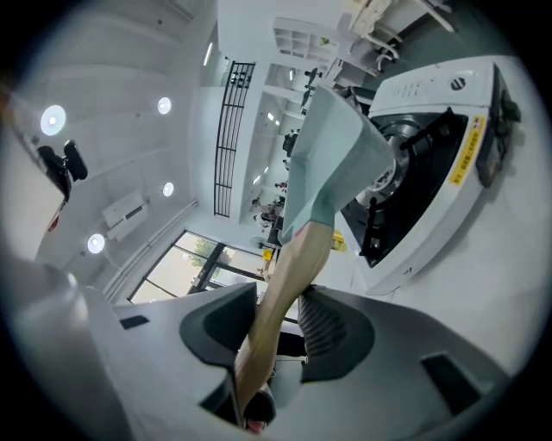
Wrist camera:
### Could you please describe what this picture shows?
A fisheye view from a gripper shows its dark jaws holding a tool with a wooden handle and a pale blue-grey head, near a white appliance with a yellow label in a bright room with large windows and round ceiling lights.

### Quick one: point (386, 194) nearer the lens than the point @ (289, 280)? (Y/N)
N

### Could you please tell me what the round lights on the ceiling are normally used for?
They are normally used to light up the room.

